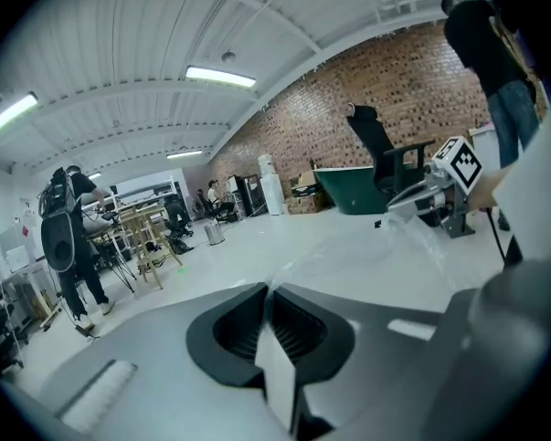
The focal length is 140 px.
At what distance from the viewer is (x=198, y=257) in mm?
1555

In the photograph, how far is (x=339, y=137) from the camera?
74.39 inches

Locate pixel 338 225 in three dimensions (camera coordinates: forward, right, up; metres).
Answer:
(1.442, 0.689, -0.061)

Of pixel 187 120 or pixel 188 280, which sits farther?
pixel 187 120

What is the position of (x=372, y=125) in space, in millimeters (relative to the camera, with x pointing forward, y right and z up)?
(941, 869, 835)

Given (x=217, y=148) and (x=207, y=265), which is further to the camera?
(x=217, y=148)

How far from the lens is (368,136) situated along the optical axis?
0.90 m

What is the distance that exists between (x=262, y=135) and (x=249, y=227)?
2155 mm

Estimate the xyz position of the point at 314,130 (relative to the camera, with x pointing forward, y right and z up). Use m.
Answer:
(2.100, 0.697, 1.566)

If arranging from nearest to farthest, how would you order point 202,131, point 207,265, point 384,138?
point 384,138 → point 207,265 → point 202,131

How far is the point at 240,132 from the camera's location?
3323mm

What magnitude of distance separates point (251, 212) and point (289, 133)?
2042 mm

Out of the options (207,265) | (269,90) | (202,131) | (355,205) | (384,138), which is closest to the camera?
(384,138)

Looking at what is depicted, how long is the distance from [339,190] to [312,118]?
147.5cm

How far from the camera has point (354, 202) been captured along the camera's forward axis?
155.7 centimetres

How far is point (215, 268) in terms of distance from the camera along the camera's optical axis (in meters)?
1.19

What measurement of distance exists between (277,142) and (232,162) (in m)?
1.91

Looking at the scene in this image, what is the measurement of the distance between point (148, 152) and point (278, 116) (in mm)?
4061

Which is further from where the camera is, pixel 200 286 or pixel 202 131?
pixel 202 131

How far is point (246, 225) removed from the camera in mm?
2665

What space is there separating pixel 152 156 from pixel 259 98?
12.539 ft

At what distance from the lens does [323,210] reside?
224.5 cm

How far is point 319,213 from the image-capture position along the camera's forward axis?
84.40 inches
